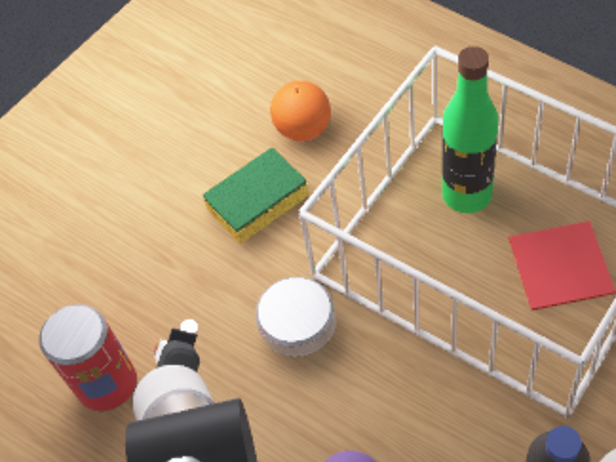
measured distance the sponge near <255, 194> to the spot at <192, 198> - 0.089 metres
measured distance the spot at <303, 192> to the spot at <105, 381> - 0.322 metres
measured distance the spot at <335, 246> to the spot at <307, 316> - 0.110 metres
